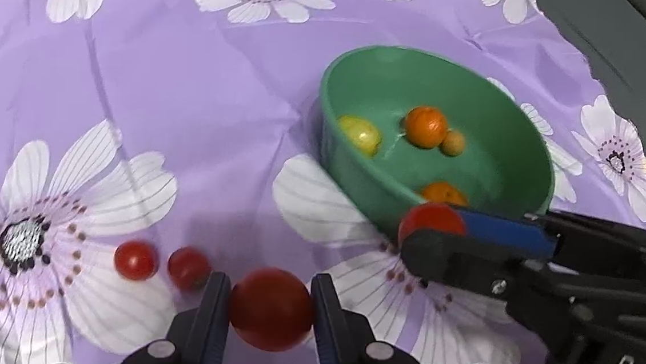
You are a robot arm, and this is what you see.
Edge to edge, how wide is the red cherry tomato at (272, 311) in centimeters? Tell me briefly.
Best guess: 2.7 cm.
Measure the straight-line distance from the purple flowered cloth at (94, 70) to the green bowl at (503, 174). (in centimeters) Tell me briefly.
Just about 45.4 cm.
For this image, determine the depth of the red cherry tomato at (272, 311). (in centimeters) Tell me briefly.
The depth is 10.5 cm.
